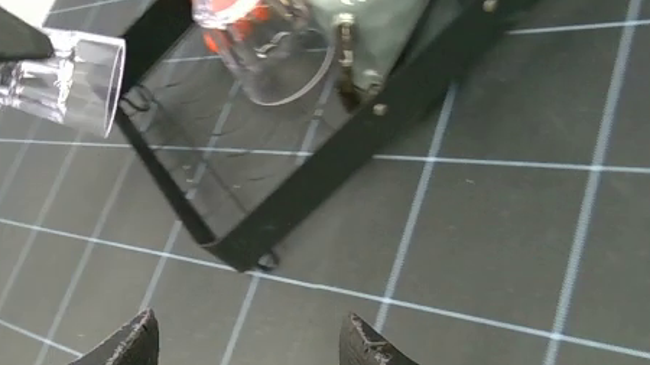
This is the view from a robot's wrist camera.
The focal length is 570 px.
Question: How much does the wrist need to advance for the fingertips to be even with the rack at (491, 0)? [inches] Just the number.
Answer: 10.8

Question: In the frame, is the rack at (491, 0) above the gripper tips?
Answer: yes

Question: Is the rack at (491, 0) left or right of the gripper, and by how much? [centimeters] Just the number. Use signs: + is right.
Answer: +15.1

